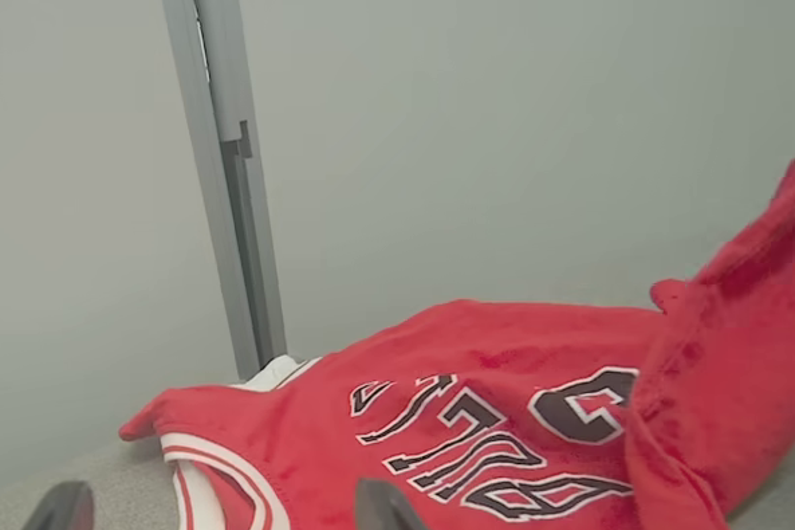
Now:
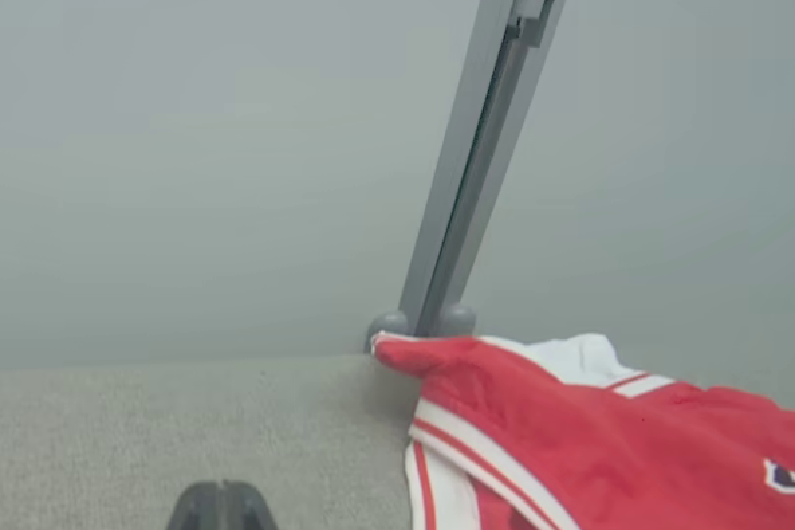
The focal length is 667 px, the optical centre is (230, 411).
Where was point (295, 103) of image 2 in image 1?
[86, 256]
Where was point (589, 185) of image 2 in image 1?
[344, 233]
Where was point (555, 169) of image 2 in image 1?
[312, 231]
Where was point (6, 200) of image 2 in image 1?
out of view
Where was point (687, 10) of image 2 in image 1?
[351, 88]
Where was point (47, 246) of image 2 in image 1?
out of view
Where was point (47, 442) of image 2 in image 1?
out of view
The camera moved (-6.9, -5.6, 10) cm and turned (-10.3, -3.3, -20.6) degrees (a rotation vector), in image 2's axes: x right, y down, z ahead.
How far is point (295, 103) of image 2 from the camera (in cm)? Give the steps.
Same point in image 1: (86, 256)
Lens distortion: small
Corrected for the turn = (86, 256) rotated by (10.3, 3.3, 20.6) degrees = (206, 90)
Parallax in x = 206 - 295 = -89 px
Pixels from centre = 206 - 230 = -24 px
Depth = (focal length * move right - pixels from centre * move ahead) / parallax = (667 * (-6.9) - (-24) * 10) / (-89) = (-4602.3 - (-240)) / (-89) = -4362.3 / (-89) = 49.0 cm
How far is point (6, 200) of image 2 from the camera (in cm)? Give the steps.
Same point in image 1: out of view, so can't triangulate
Depth by eye ~ 48.5 cm
